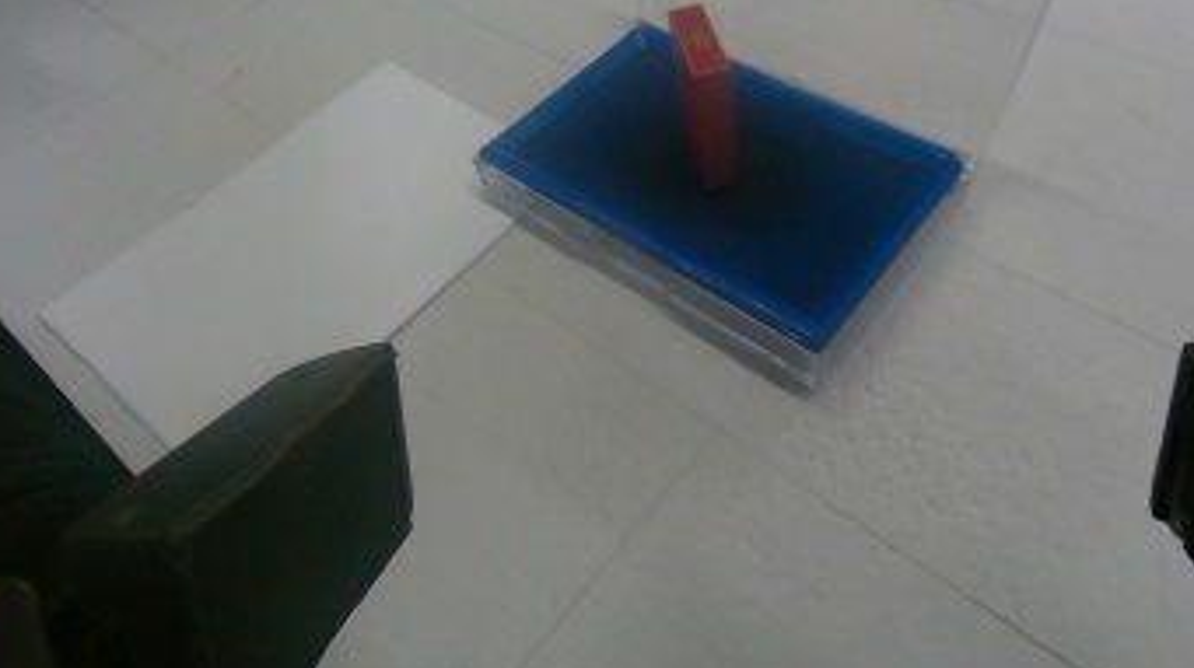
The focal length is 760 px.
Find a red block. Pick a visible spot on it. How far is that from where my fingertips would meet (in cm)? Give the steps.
Where the fingertips would meet: at (769, 368), depth: about 11.2 cm
Red block: at (705, 92), depth: about 20.0 cm
Ahead = object depth - fingertip depth = 20.0 - 11.2 = 8.8 cm
Right of the fingertips: about -1.0 cm
Down from the fingertips: about -6.8 cm
Total distance = sqrt(ahead^2 + right^2 + down^2) = sqrt(8.8^2 + (-1.0)^2 + (-6.8)^2) = 11.2 cm
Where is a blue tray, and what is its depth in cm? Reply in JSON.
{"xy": [845, 236], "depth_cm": 21.9}
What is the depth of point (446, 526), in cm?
19.7
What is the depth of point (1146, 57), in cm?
27.6
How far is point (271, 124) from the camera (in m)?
0.295
